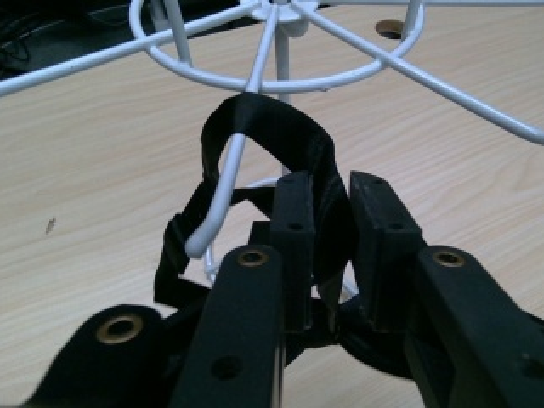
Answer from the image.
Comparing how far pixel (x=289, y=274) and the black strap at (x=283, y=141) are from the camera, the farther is the black strap at (x=283, y=141).
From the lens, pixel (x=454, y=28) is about 484 mm away.
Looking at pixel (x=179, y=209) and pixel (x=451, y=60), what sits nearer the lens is pixel (x=179, y=209).
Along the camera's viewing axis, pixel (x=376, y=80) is 420 mm out.
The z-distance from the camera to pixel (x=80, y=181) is 351 mm.
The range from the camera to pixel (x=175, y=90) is 422 mm.
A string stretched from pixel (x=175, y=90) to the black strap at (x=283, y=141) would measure 350 mm.
